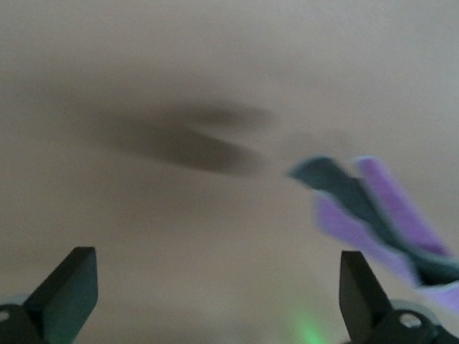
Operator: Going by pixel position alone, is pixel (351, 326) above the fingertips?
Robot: No.
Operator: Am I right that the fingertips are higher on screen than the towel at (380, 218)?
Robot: No.
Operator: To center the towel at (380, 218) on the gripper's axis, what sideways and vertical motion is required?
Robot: Right by 0.153m and down by 0.069m.
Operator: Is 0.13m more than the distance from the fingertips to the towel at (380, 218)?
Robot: No.
